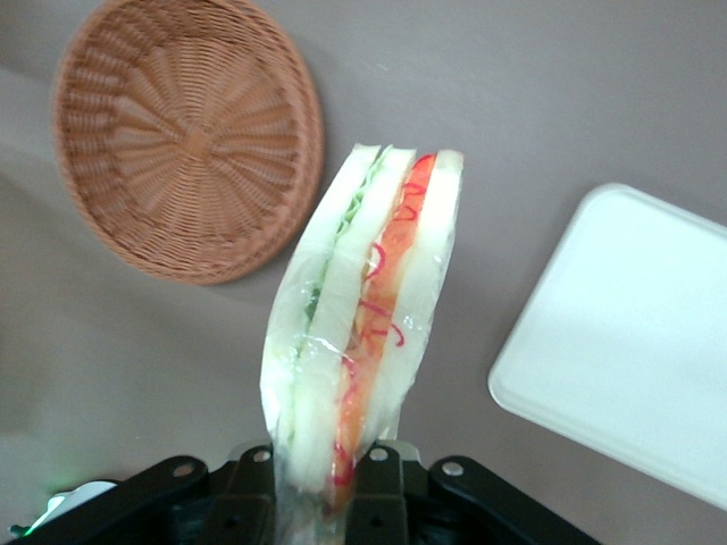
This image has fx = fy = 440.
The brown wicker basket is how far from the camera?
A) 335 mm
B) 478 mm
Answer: B
